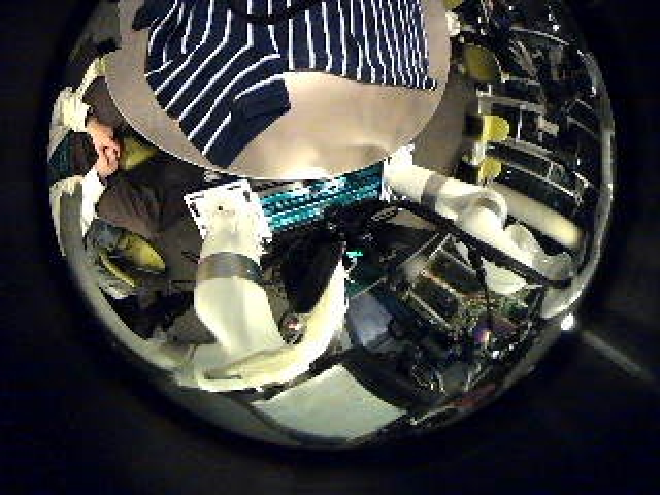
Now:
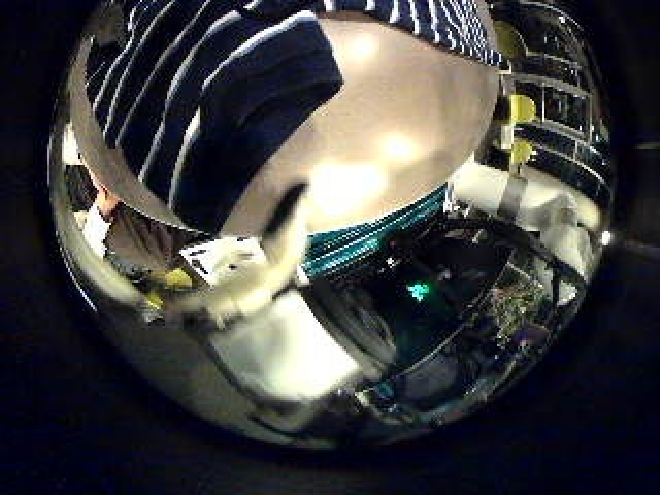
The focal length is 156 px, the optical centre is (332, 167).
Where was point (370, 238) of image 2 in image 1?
[315, 206]
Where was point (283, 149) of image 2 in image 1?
[263, 133]
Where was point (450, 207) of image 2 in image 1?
[388, 197]
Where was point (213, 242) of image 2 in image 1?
[210, 189]
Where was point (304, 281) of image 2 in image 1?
[265, 231]
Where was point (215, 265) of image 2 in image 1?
[207, 207]
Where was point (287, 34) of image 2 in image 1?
[269, 86]
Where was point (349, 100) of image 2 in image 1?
[296, 113]
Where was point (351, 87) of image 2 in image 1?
[297, 108]
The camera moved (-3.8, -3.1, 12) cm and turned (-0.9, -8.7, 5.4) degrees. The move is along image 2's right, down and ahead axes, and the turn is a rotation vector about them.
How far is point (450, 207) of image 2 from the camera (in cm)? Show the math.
Same point in image 1: (388, 197)
Lens distortion: too large to triangulate
Estimated depth ≈ 31.3 cm
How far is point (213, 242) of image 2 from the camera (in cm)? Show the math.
Same point in image 1: (210, 189)
Lens distortion: too large to triangulate
Estimated depth ≈ 13.6 cm
